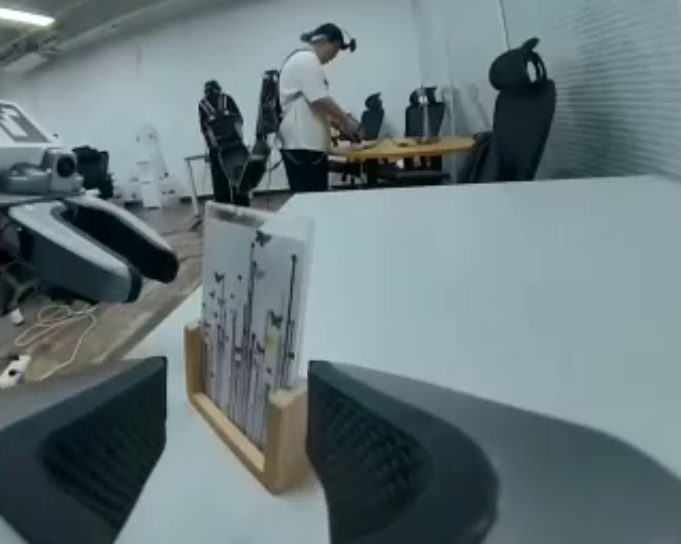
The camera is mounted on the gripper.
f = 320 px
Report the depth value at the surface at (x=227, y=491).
The surface at (x=227, y=491) sits about 17 centimeters away.
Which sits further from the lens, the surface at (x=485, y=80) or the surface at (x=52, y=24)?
The surface at (x=52, y=24), by depth.
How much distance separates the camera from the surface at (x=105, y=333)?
153 centimeters or so.
